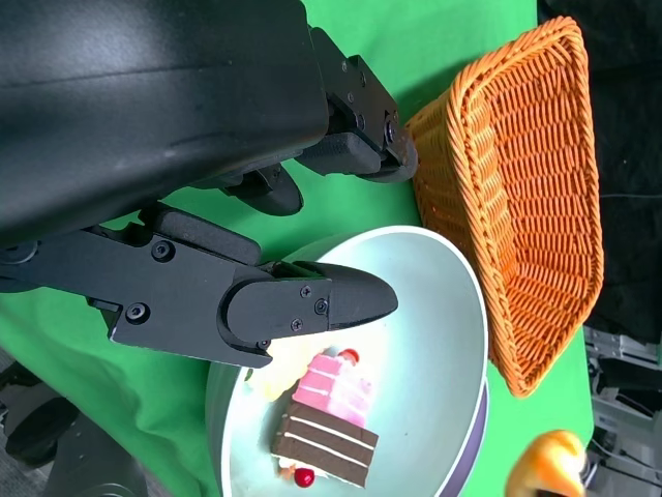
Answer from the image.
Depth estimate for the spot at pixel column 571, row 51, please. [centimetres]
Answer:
34.7 cm
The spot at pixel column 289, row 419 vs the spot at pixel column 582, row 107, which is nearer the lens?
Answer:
the spot at pixel column 289, row 419
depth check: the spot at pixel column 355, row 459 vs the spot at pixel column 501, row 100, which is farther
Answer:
the spot at pixel column 501, row 100
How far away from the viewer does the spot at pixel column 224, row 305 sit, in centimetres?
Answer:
9.5 cm
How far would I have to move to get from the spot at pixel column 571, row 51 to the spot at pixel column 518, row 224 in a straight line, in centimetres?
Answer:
18.1 cm
